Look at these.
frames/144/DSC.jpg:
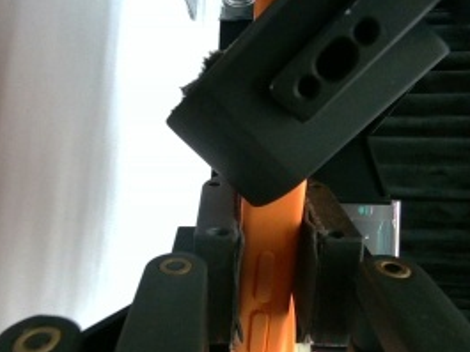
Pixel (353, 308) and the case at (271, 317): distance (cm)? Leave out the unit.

2.0

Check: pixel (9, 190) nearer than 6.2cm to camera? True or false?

False

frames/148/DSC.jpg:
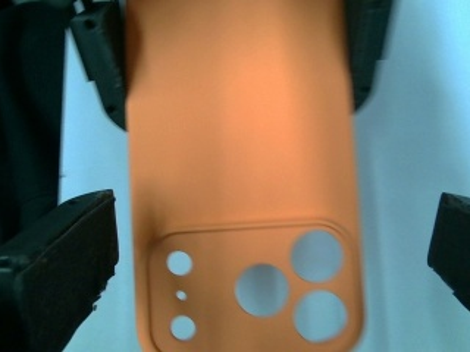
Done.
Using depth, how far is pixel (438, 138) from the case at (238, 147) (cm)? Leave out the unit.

14.3

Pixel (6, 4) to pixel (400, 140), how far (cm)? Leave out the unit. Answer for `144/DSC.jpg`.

212.7

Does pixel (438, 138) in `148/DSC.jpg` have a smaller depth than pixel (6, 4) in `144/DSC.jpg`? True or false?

False

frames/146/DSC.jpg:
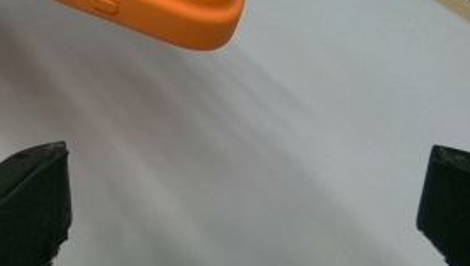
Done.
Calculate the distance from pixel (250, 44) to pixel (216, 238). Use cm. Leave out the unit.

12.9

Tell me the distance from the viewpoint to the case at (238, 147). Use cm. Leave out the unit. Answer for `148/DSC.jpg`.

9.6

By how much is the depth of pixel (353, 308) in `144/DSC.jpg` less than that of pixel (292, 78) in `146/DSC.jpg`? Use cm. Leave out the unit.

15.3

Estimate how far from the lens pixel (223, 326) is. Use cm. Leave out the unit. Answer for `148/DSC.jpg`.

9.2

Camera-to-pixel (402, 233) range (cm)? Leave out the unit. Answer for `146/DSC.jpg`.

17.9

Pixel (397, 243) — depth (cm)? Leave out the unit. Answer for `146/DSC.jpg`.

17.5

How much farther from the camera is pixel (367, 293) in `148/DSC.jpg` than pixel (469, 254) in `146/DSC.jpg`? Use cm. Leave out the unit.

8.4

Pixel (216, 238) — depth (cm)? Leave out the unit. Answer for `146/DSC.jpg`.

15.6

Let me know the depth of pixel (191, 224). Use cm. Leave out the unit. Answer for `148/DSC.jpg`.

9.3

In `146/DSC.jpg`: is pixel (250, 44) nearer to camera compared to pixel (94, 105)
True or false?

False

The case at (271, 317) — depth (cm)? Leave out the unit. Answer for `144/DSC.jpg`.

8.5

